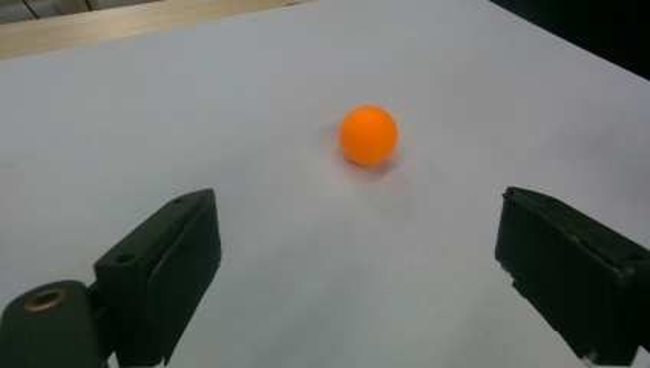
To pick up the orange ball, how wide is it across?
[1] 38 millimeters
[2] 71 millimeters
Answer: 1
